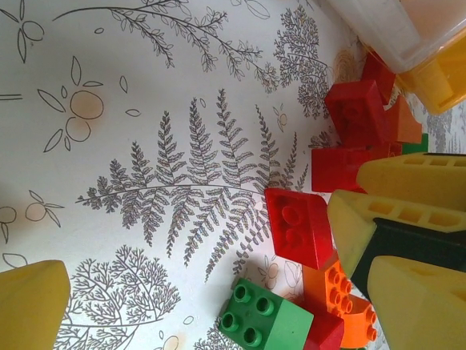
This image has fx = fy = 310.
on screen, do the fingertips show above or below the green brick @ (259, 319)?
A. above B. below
A
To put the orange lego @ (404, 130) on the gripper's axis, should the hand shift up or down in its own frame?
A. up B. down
B
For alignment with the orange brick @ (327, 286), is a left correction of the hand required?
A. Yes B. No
B
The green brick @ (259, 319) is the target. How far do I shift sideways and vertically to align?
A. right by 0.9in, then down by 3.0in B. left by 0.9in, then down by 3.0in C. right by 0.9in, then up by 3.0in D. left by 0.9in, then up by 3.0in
A
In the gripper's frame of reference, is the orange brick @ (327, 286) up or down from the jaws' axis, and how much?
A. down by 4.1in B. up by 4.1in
A
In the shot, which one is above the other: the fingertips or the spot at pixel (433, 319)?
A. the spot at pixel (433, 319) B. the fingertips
B
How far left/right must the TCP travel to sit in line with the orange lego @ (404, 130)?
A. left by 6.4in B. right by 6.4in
B
